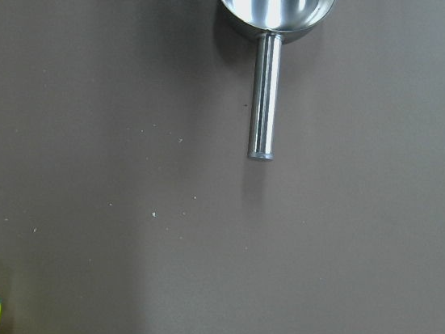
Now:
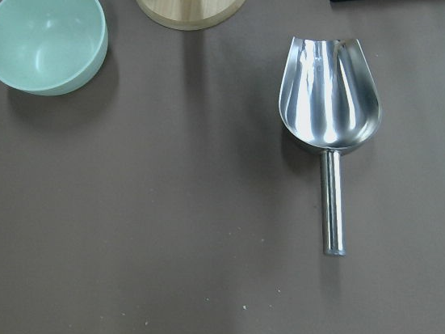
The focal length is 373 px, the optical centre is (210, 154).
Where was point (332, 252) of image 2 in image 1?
[257, 155]
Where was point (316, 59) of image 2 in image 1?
out of view
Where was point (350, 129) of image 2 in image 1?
[299, 11]
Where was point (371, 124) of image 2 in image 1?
[324, 5]
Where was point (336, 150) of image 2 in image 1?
[278, 34]
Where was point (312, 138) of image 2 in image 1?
[251, 17]
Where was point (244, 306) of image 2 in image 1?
[153, 214]
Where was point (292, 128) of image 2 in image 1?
[228, 1]
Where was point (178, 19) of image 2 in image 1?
out of view
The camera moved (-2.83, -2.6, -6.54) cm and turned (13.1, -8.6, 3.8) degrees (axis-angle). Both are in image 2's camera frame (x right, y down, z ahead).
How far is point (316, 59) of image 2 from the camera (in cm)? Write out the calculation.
Match in image 1: out of view, so can't triangulate
Depth by eye ≈ 39.6 cm
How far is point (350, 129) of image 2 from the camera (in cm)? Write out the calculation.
Match in image 1: (299, 11)
Lens distortion: small
With the camera's turn undone = (299, 11) rotated by (-13.1, 8.6, -3.8) degrees = (347, 91)
Shift in y = 91 - 129 = -38 px
Pixels from centre = 91 - 154 = -63 px
Depth = (focal length · move down - pixels from centre · move ahead) / shift = (373 · (-2.6) - (-63) · (-6.54)) / (-38) = (-969.8 - 412.02) / (-38) = -1381.82 / (-38) = 36.4 cm
